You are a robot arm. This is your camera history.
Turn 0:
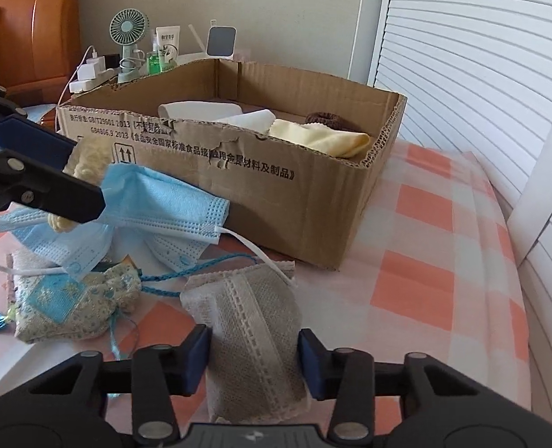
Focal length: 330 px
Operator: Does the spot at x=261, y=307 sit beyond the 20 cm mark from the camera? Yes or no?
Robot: No
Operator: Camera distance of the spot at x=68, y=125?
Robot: 22.7 cm
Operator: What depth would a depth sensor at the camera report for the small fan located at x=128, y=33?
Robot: 67.7 cm
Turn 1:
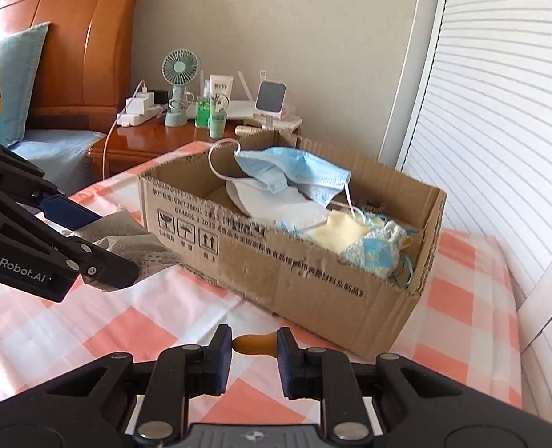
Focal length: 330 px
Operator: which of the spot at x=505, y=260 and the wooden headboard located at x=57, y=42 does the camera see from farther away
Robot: The wooden headboard located at x=57, y=42
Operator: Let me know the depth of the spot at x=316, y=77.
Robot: 93.6 cm
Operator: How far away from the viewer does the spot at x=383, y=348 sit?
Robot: 21.9 cm
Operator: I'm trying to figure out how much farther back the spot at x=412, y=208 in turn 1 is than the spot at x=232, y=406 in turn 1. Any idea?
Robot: 22.0 cm
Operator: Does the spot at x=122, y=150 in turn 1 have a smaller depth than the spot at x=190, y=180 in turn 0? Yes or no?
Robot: No
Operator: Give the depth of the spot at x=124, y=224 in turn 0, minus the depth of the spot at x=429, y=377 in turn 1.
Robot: 10.3 cm
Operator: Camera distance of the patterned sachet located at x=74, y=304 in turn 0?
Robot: 14.1 cm
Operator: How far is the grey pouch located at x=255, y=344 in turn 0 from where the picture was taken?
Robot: 13.5 cm
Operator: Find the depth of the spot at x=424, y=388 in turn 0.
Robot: 7.2 cm
